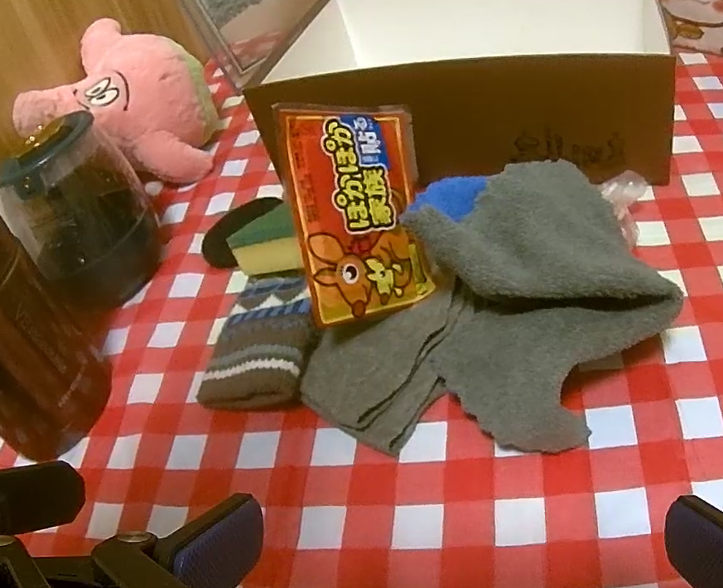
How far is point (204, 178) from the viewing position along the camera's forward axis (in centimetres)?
64.5

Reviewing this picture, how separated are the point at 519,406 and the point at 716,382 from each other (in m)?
0.126

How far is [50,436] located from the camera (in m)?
0.429

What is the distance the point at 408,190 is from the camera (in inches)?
17.59

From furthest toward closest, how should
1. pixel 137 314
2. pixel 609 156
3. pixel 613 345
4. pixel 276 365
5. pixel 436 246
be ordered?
pixel 137 314 → pixel 609 156 → pixel 276 365 → pixel 436 246 → pixel 613 345

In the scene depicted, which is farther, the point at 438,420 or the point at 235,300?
the point at 235,300

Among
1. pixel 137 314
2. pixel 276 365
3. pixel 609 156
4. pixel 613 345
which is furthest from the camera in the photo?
pixel 137 314

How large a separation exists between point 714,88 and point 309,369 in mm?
470

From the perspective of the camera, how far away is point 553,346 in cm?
32.3

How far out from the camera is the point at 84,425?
0.446 m

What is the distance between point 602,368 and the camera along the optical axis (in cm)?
35.7

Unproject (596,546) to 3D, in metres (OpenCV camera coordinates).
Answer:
(0.120, 0.131, 0.287)

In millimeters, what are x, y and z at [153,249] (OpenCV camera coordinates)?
(-193, -43, 551)

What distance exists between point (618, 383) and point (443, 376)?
4.19 inches

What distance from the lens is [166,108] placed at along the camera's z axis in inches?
23.76

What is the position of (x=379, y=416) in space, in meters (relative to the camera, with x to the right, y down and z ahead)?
(0.011, 0.075, 0.378)

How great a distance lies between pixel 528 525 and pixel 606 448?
0.064m

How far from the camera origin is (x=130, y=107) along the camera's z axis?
0.586 metres

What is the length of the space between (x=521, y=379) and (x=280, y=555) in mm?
172

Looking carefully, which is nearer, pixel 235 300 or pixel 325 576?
pixel 325 576

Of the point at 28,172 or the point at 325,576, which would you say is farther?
the point at 28,172

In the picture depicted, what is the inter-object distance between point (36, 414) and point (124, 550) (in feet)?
1.285

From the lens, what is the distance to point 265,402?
0.395 metres
